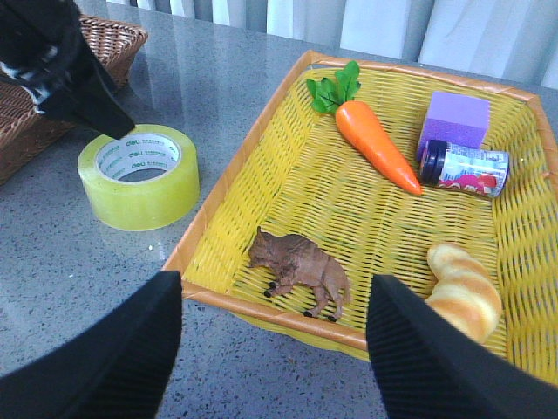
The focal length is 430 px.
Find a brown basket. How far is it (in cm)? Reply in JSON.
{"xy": [28, 133], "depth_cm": 44.5}
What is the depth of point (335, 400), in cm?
30.6
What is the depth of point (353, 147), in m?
0.505
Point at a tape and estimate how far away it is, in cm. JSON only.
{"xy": [136, 205], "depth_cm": 39.2}
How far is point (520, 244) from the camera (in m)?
0.377
